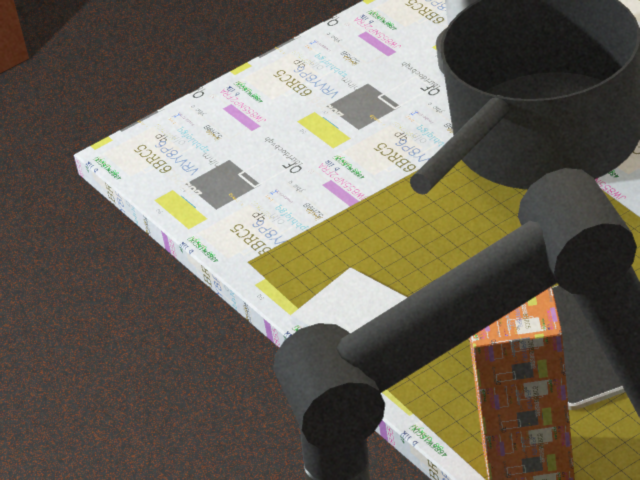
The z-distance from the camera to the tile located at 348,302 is 2.20 m.
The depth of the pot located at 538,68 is 2.44 m.
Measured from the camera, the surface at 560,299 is 2.16 m away.
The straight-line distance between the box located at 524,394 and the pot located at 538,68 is 0.62 m.
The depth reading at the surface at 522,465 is 1.96 m.
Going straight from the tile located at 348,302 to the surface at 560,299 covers 0.20 m.
